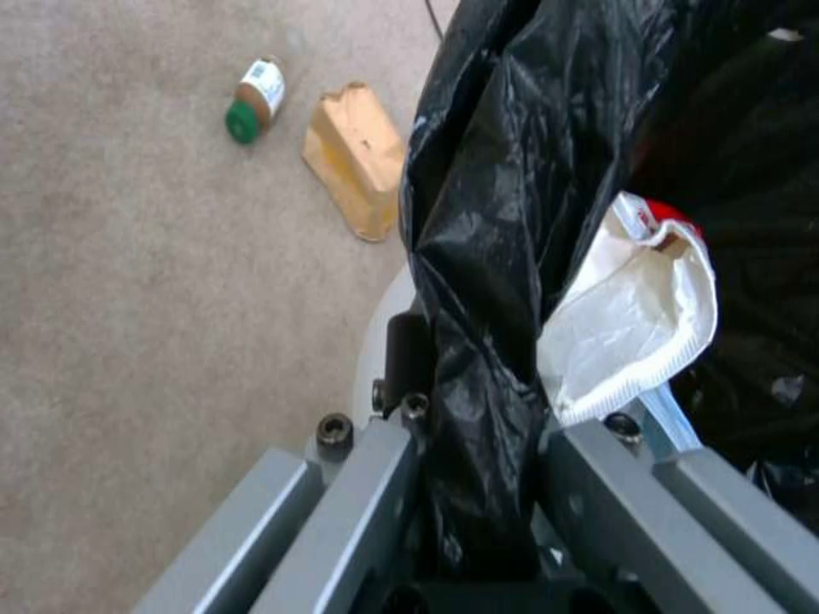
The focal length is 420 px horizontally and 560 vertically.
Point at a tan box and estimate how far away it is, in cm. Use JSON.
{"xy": [357, 158], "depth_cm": 55.3}
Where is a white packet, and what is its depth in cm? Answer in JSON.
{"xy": [630, 325], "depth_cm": 17.0}
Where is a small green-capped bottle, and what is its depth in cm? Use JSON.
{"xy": [254, 100], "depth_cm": 53.3}
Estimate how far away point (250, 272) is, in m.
0.511
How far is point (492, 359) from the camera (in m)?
0.090
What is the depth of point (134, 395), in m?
0.415
